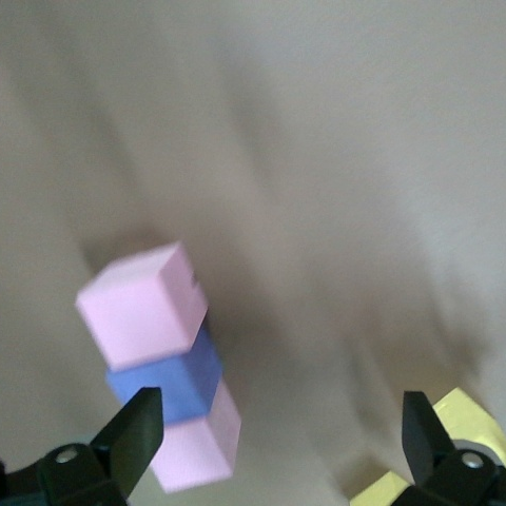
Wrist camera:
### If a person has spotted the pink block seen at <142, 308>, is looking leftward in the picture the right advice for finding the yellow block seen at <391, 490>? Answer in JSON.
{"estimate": "no"}

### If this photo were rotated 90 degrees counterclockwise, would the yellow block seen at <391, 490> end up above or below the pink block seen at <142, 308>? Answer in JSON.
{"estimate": "above"}

